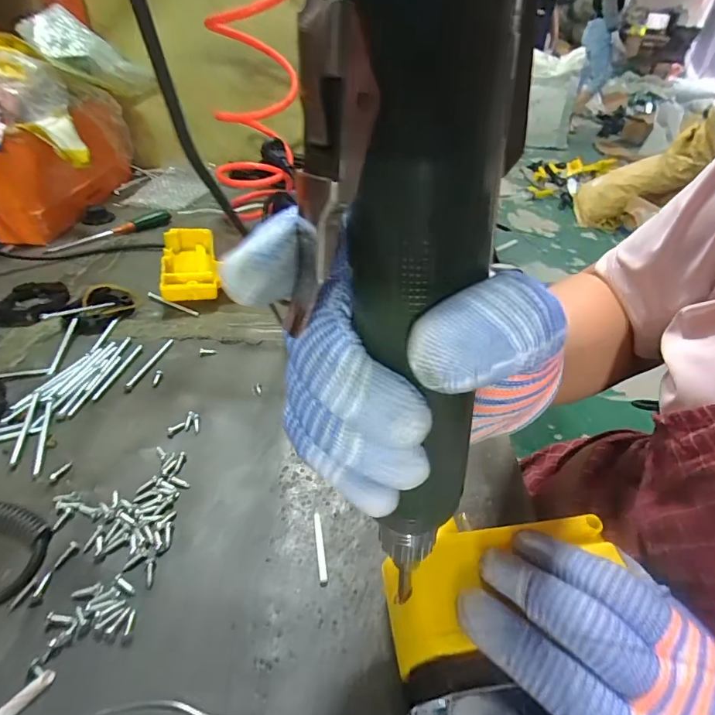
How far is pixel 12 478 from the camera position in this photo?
291 mm

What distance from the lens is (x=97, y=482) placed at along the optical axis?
29.0cm

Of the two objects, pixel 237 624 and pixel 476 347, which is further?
pixel 237 624

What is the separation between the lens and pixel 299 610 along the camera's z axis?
0.24 m

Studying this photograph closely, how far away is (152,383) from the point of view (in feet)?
1.17

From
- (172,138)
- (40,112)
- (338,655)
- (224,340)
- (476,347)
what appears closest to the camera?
(476,347)

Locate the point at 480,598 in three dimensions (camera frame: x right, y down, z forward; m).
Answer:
(0.053, 0.103, 0.191)

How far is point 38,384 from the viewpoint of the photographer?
352mm

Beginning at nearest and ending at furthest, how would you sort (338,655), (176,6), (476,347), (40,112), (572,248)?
(476,347) → (338,655) → (40,112) → (176,6) → (572,248)

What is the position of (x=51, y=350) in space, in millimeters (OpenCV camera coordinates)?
(-261, -8, 384)

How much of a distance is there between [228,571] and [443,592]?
122 millimetres

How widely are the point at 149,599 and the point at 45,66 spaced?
1.814ft

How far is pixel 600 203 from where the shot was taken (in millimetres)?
2432

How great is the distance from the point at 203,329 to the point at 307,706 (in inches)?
11.94

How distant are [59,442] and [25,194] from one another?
1.104ft

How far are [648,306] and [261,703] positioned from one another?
295 mm

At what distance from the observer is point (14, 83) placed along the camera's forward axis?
0.47 m

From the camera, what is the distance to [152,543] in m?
0.26

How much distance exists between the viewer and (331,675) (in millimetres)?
221

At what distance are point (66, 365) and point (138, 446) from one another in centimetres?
11.5

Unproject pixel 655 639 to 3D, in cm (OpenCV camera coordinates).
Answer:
(11.5, 10.8, 16.9)

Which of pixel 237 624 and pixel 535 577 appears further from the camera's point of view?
pixel 237 624

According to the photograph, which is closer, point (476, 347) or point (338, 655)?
point (476, 347)
